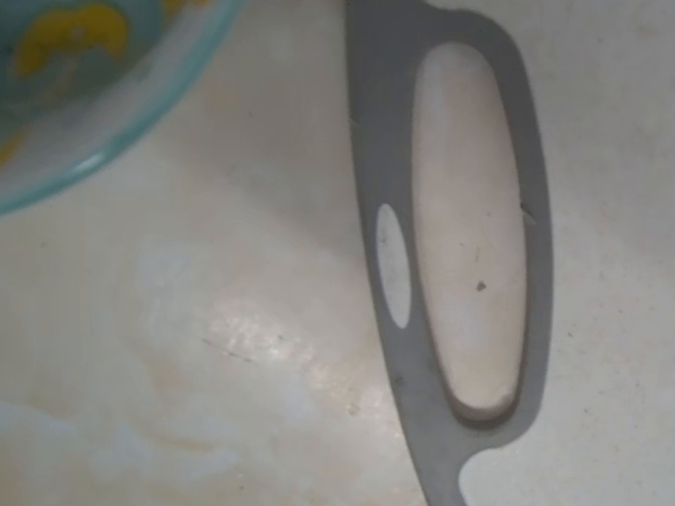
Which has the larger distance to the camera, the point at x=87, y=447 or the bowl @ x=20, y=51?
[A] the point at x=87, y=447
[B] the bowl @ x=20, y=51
A
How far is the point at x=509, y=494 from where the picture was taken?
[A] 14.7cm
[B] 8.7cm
A
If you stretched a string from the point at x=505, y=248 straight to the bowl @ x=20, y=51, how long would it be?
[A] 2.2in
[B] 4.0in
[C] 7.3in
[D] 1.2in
B
